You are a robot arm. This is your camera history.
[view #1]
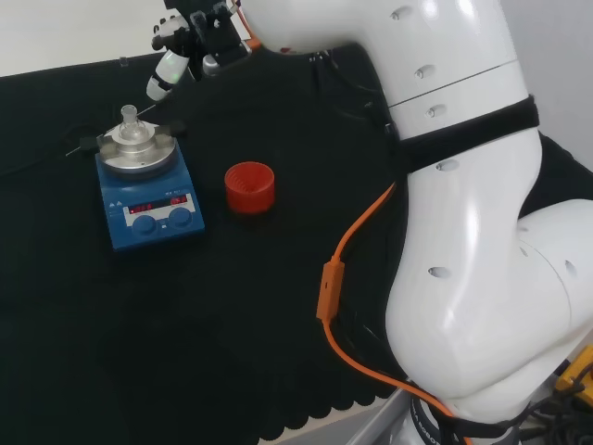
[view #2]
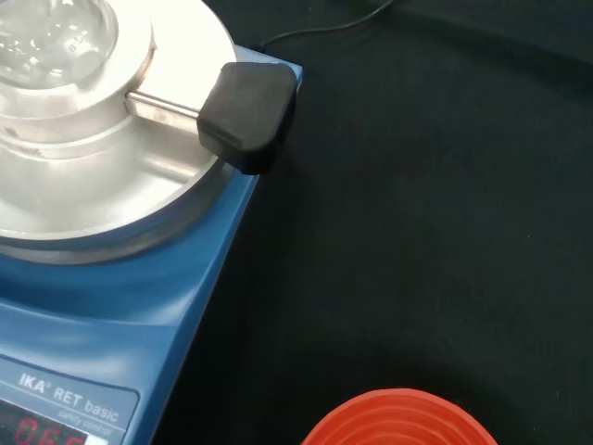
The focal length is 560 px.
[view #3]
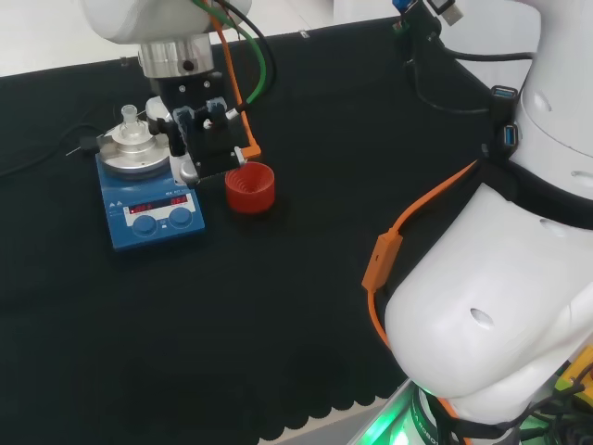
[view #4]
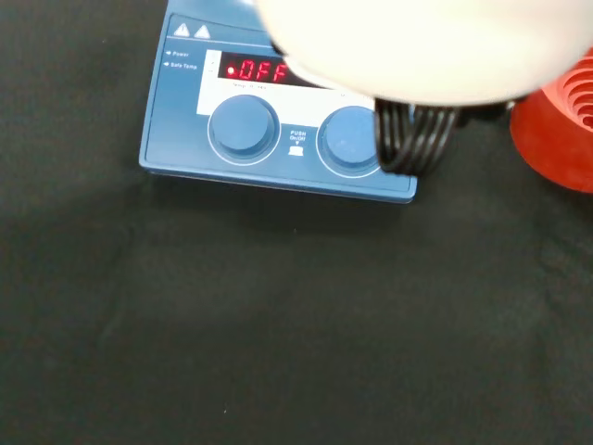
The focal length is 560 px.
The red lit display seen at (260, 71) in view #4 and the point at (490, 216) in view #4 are 15.7 cm apart.
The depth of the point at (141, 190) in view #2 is 22.1 cm.
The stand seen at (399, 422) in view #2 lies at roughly 24.0 cm from the camera.
